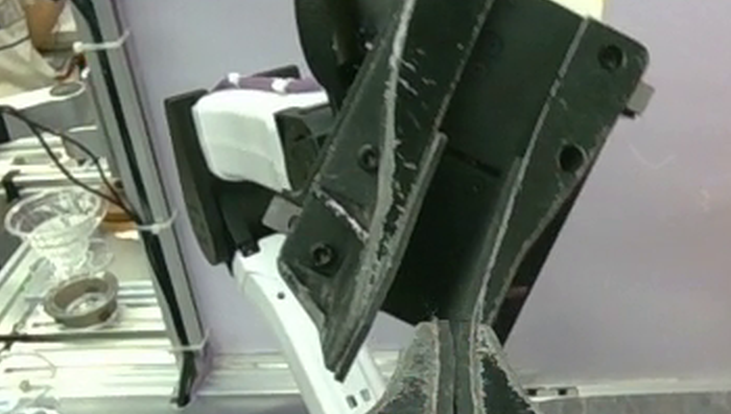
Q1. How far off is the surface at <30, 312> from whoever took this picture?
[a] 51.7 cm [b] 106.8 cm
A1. b

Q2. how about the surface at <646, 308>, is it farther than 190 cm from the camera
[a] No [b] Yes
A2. a

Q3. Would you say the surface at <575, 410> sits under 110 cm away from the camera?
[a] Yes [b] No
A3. a

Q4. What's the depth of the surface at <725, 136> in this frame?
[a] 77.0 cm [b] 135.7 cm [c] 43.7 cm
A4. a

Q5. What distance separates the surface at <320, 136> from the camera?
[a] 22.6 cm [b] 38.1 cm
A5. b

